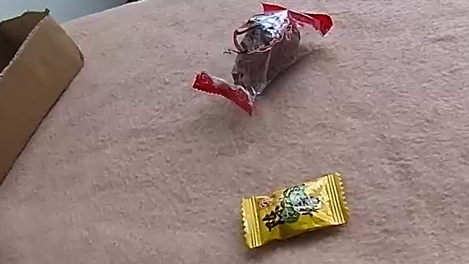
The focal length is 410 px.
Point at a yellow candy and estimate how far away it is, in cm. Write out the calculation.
Position in the image: (313, 204)
Edge pixels: (242, 224), (344, 196)
Span in the image = sqrt((344 - 242)^2 + (224 - 196)^2) = 106 px
Real span ≈ 4.8 cm
Distance = focal length * real span / span in the image = 410 * 4.8 / 106 = 18.6 cm
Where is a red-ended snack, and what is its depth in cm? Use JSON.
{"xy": [269, 47], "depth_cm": 22.1}
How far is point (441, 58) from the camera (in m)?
0.206
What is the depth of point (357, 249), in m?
0.170
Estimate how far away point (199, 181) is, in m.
0.223
